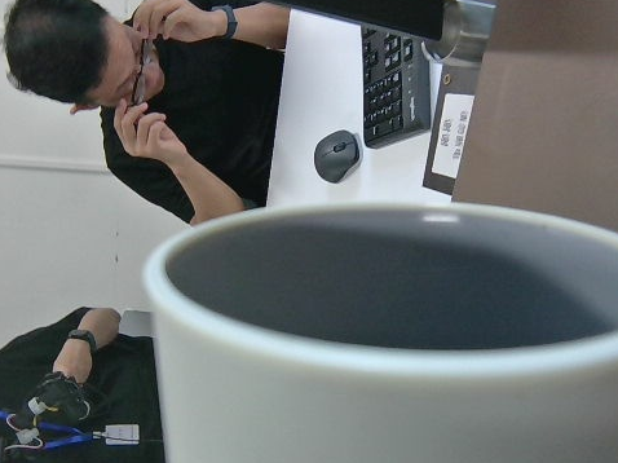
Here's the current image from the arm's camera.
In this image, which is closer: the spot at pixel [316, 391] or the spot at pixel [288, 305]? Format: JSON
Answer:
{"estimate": "spot at pixel [316, 391]"}
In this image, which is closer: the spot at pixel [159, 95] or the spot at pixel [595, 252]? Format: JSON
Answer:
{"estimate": "spot at pixel [595, 252]"}
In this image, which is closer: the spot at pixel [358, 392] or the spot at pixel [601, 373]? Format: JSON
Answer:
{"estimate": "spot at pixel [358, 392]"}
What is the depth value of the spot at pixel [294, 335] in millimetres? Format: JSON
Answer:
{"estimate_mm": 137}
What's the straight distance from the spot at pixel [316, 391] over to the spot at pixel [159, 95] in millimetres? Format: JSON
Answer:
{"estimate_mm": 1169}
